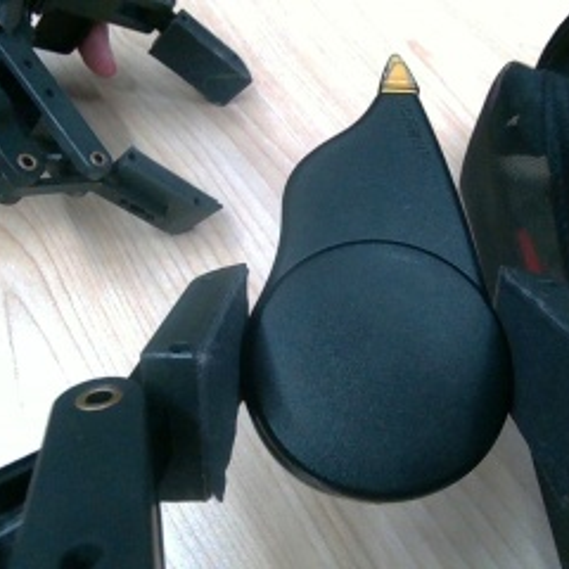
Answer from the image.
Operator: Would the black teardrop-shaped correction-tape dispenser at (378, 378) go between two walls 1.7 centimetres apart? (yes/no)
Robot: No
